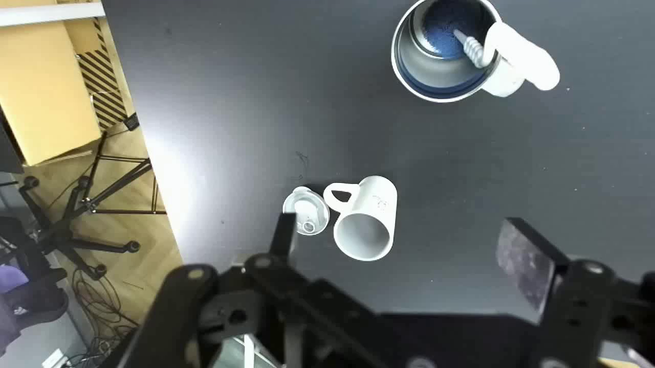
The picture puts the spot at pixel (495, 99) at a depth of 516 millimeters.
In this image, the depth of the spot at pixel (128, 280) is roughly 2333 millimeters.
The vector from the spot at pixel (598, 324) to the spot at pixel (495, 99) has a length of 487 millimeters.
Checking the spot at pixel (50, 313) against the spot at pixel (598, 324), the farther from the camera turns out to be the spot at pixel (50, 313).
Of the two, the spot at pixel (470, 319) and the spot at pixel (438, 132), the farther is the spot at pixel (438, 132).
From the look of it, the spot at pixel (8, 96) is 1001 millimeters from the camera.
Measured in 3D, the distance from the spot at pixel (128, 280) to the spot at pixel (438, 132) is 2363 millimeters.
